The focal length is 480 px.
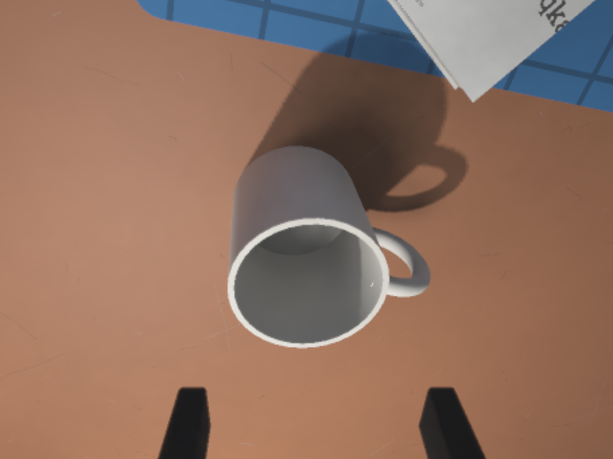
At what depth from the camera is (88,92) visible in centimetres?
25.7

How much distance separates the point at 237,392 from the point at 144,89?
24.9 centimetres

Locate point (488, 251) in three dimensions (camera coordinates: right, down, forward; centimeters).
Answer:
(12.6, 1.6, 34.0)

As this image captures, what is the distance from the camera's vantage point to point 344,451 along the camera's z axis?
443 mm

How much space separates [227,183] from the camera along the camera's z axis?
29.3 centimetres

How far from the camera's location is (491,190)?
315 mm

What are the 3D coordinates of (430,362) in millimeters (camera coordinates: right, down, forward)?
(101, 110, 392)

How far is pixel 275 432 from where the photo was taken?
420mm

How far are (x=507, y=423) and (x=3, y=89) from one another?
471mm

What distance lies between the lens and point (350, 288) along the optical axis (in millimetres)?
269

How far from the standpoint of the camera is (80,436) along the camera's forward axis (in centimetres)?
39.8

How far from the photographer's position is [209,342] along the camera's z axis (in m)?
0.357
